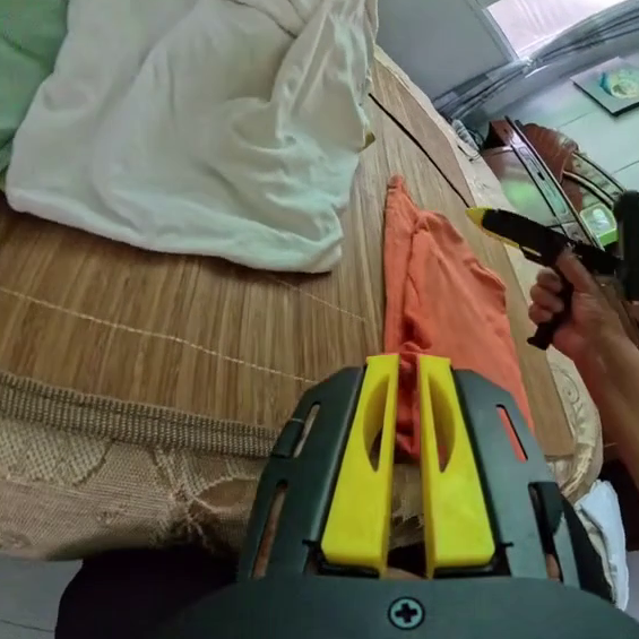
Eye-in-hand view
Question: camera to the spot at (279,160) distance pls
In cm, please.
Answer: 22.7

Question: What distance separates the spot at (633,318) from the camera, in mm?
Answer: 744

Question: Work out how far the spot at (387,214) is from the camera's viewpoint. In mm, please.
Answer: 387

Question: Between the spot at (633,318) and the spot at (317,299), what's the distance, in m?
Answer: 1.179

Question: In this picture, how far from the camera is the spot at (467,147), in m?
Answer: 1.407

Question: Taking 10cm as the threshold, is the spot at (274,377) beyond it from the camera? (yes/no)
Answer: yes

